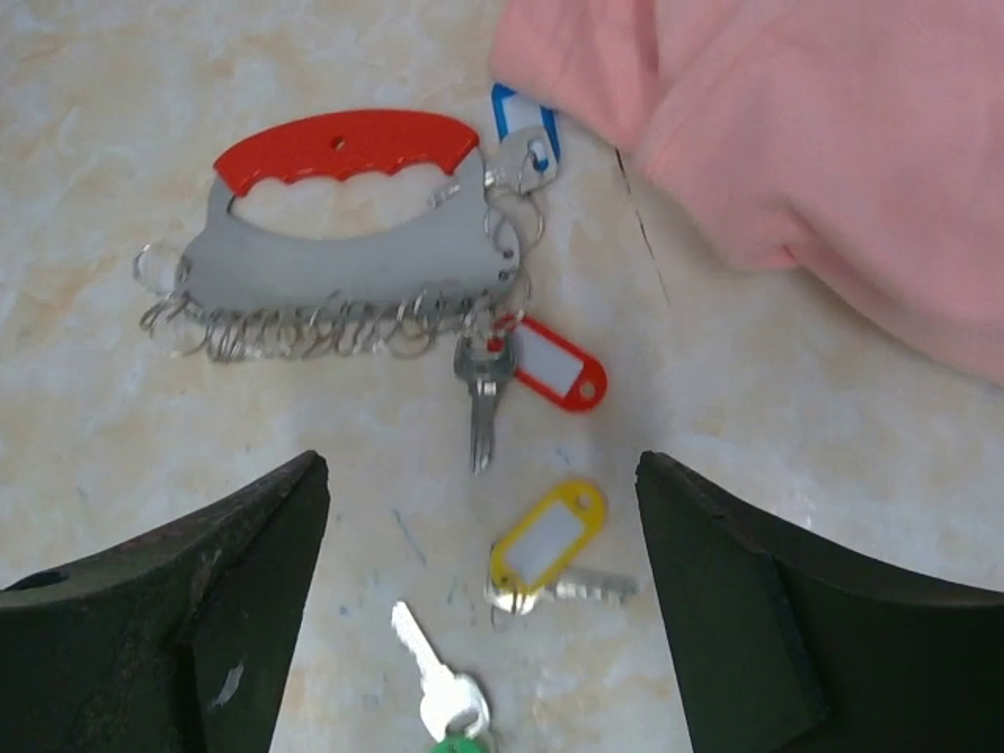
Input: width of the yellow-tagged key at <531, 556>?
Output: 2.2 cm.
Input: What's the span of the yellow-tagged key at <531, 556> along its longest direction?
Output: 5.0 cm.
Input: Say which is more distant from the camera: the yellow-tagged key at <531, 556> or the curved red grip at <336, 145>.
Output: The curved red grip.
